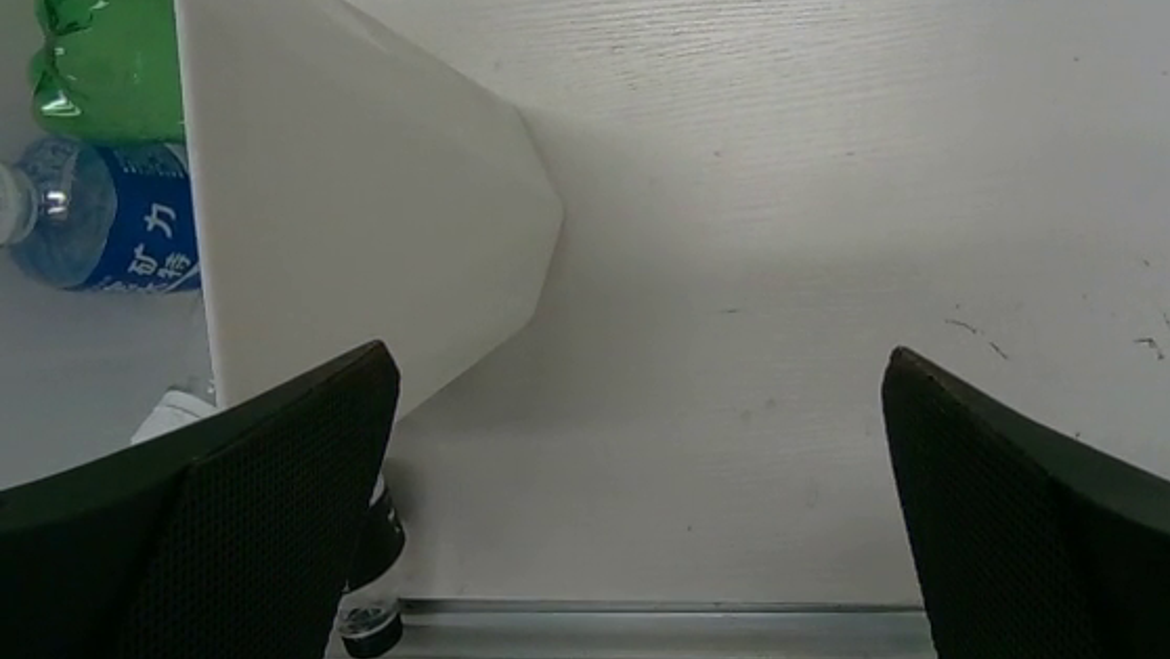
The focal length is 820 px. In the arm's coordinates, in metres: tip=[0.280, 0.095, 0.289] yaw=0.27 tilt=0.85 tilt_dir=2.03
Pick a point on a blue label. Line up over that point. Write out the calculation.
Blue label: at (152, 254)
Spot straight below the gripper: (773, 273)
Error right in the picture ≈ -0.225 m
Error up in the picture ≈ 0.012 m
Picture right, in the arm's axes = (cos(yaw), sin(yaw)) = (cos(0.27), sin(0.27)) = (0.964, 0.267)
Picture up, in the arm's axes = (-sin(yaw), cos(yaw)) = (-0.267, 0.964)
Move = error right × picture right + error up × picture up = -0.225 × (0.964, 0.267) + 0.012 × (-0.267, 0.964) = (-0.220, -0.049) m
Target = tip + move = (0.280, 0.095) + (-0.220, -0.049) = (0.060, 0.046) m
Length of the move = √((-0.220)² + (-0.049)²) = 0.225 m
Lined up before moving (within 0.02 m)? 0.225 ≥ 0.02, so no
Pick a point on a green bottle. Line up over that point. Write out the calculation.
Green bottle: at (105, 76)
Spot straight below the gripper: (773, 273)
Error right in the picture ≈ -0.205 m
Error up in the picture ≈ 0.073 m
Picture right, in the arm's axes = (cos(yaw), sin(yaw)) = (cos(0.27), sin(0.27)) = (0.964, 0.267)
Picture up, in the arm's axes = (-sin(yaw), cos(yaw)) = (-0.267, 0.964)
Move = error right × picture right + error up × picture up = -0.205 × (0.964, 0.267) + 0.073 × (-0.267, 0.964) = (-0.217, 0.016) m
Target = tip + move = (0.280, 0.095) + (-0.217, 0.016) = (0.063, 0.111) m
Length of the move = √((-0.217)² + 0.016²) = 0.218 m
Lined up before moving (within 0.02 m)? 0.218 ≥ 0.02, so no
